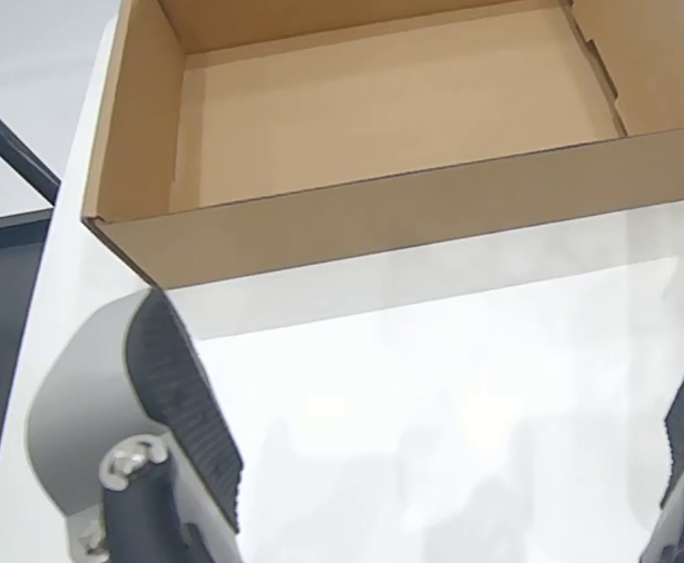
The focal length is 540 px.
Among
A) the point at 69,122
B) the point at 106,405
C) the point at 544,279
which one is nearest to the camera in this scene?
the point at 106,405

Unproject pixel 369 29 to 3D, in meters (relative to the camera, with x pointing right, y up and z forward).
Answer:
(0.020, 0.186, 0.401)

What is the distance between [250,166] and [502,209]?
0.536ft

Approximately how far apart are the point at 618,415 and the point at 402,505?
0.11 meters

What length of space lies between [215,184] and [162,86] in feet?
0.24

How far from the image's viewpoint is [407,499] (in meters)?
0.24

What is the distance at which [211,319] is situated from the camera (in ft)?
0.97

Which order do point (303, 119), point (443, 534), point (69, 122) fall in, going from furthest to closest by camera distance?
point (69, 122) > point (303, 119) > point (443, 534)

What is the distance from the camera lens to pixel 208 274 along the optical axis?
0.970 feet

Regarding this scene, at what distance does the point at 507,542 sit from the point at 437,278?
0.441ft

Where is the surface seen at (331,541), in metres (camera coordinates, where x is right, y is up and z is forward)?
(-0.005, -0.116, 0.234)

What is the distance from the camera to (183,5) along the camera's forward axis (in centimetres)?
38.2

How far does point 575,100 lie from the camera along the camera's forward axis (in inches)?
13.32

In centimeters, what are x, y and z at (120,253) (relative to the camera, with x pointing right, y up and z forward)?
(-10.7, 1.4, 27.2)

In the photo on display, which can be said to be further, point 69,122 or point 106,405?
point 69,122

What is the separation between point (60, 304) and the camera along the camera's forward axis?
319 mm

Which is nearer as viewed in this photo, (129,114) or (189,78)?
(129,114)

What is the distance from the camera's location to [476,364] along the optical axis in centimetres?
26.0

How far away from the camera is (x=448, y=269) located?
286 millimetres

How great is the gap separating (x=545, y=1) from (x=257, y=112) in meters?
0.23

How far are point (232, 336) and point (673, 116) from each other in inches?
10.55

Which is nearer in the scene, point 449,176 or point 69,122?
point 449,176

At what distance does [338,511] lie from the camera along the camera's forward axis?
239mm
